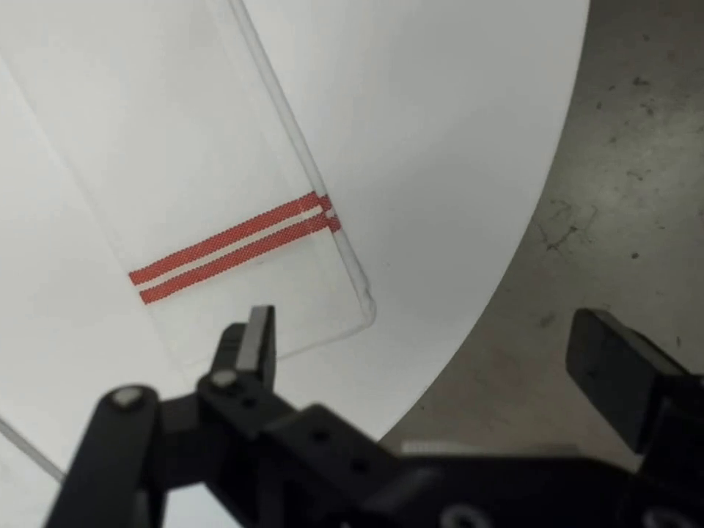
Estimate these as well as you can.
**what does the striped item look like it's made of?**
thin woven fabric

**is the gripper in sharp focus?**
No, the black gripper parts up close look blurry.

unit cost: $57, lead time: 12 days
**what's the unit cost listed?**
The unit cost is $57.

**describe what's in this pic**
A thin white cloth with two red stripes lies on a white round-edged surface above a gray floor, with black gripper parts in the foreground.

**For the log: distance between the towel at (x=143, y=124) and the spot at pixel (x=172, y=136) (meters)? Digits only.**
0.018

